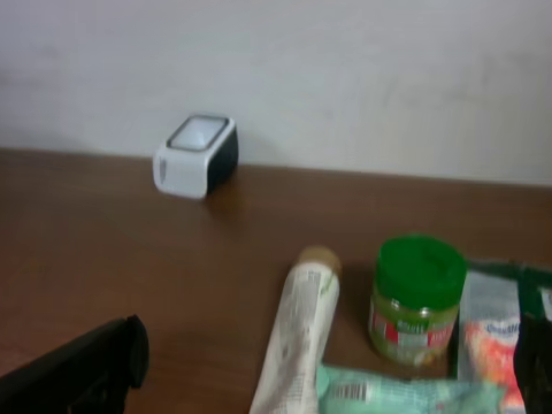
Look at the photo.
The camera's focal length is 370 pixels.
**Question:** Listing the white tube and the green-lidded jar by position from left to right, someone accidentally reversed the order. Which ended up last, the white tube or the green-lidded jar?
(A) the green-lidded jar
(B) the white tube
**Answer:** (B) the white tube

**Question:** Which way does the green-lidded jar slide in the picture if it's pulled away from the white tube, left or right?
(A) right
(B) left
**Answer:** (A) right

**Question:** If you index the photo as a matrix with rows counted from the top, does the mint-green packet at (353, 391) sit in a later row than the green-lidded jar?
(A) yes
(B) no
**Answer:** (A) yes

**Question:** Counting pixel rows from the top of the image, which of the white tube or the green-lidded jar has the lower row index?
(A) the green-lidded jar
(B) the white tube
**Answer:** (A) the green-lidded jar

